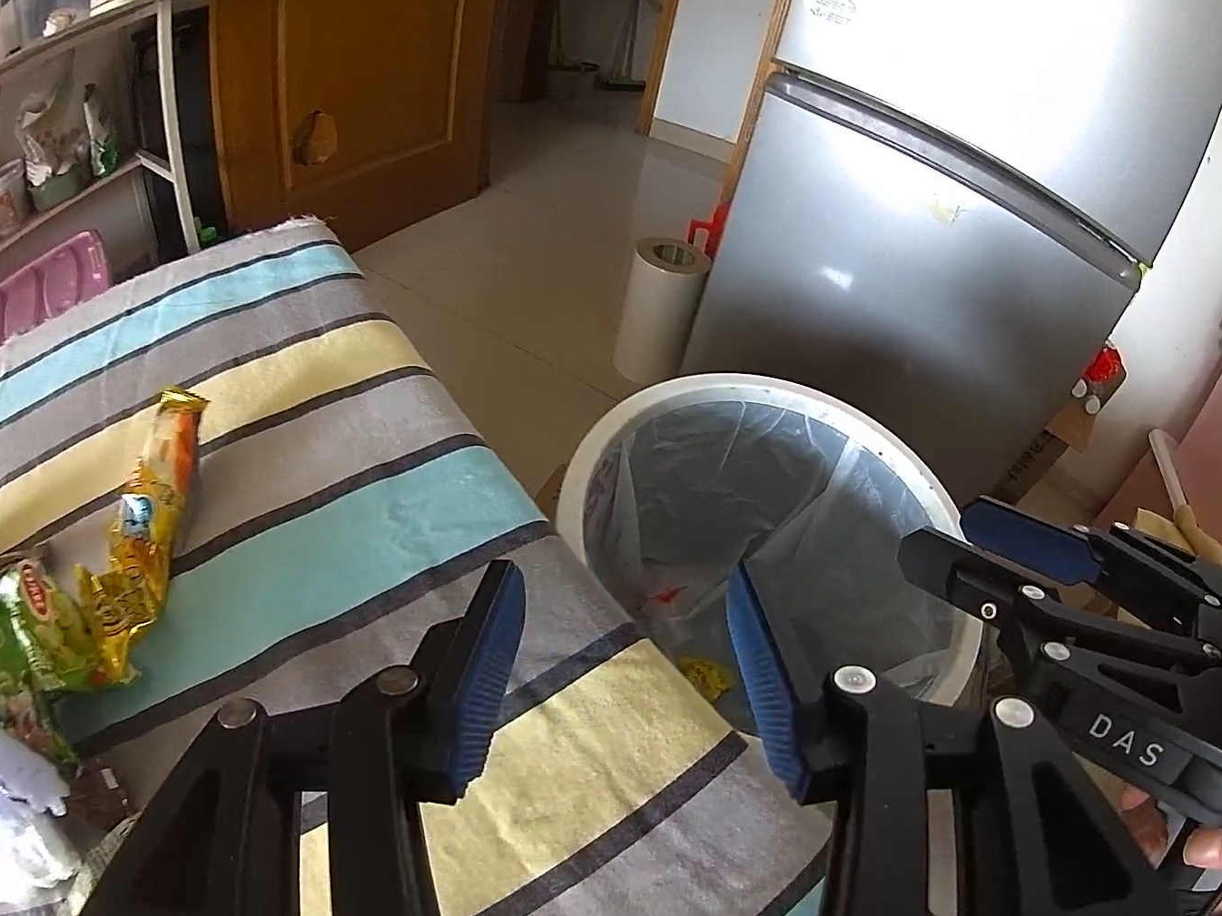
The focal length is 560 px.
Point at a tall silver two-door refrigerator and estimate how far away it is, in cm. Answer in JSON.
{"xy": [1011, 28], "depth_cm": 33.8}
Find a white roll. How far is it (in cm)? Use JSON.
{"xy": [669, 270], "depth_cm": 87.5}
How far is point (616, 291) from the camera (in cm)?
127.6
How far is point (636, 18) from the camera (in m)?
2.89
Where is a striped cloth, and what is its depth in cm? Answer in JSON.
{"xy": [624, 832], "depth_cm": 12.9}
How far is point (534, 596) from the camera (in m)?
0.18
